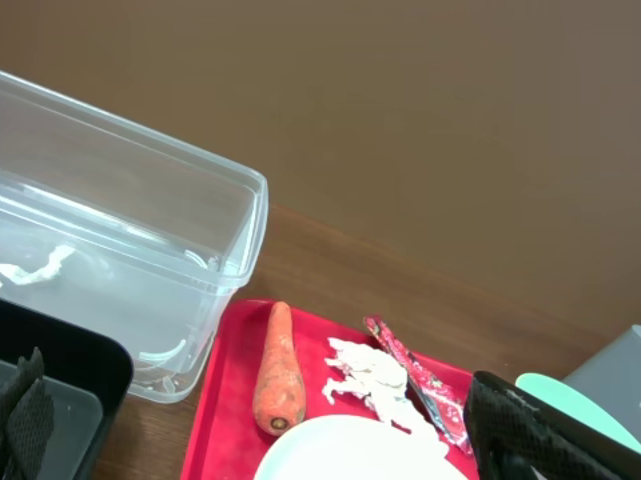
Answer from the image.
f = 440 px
To guard the orange carrot near (279, 388) against a sideways collision with the white tissue near (42, 274), on which side of the orange carrot near (279, 388) should a bumper go, right or left? left
With respect to the white tissue near (42, 274), does a rightward slide of the gripper in the camera image move it toward it or away from it? away from it
If you rotated this photo by 180 degrees, would the orange carrot near (279, 388) be the higher of the two, compared with the white tissue near (42, 274)? yes
A scanner reads this picture one horizontal line at a time, beginning with the bottom line. Which of the white tissue near (42, 274) or the orange carrot near (279, 388) does it reach first? the orange carrot
